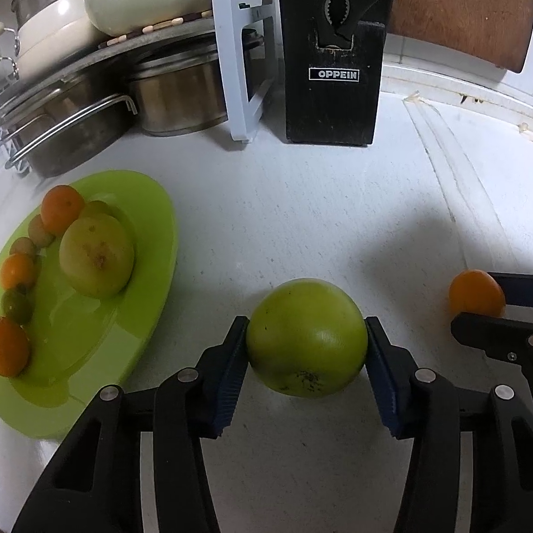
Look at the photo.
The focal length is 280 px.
Check whether the width of the large green fruit near x=307, y=331 is under 6 cm.
yes
how far is the orange near x=476, y=292 from the large green fruit near x=307, y=331 in real life
Give it in cm.
9.1 cm
